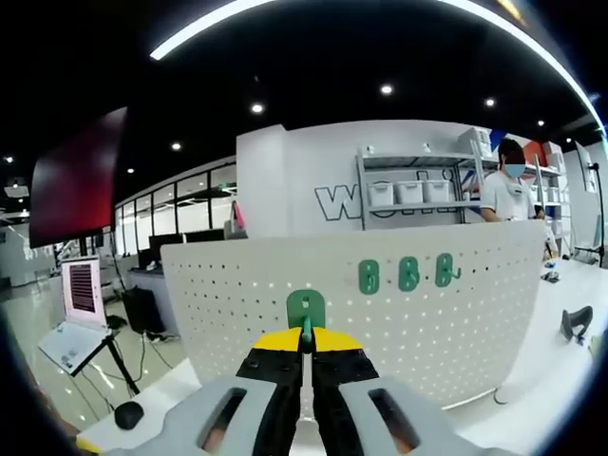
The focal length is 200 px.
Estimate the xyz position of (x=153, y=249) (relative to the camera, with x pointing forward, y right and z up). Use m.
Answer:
(2.124, -2.073, -0.196)

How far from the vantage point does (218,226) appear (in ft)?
11.584

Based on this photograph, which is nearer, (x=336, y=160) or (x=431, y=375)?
(x=431, y=375)

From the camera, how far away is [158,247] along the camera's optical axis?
218.0 centimetres

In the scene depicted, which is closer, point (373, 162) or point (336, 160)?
point (373, 162)

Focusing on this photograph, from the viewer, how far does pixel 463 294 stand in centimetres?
20.6

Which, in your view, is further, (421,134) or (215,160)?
(215,160)

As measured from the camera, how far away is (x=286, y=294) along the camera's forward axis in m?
0.262

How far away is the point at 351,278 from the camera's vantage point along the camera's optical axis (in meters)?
0.240

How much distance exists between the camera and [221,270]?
0.927 feet

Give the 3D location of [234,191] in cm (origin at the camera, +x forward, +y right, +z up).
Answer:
(342.2, -132.6, 78.9)

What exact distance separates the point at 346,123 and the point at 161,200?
4431mm

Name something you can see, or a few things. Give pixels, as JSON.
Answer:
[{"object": "white perforated mounting plate", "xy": [284, 294]}]

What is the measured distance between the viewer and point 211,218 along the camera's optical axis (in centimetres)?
357.5

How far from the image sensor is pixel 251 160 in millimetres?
2588

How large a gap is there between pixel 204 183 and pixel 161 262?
199.6cm

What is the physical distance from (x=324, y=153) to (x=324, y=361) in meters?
2.797

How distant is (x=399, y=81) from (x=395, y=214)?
72.20 inches
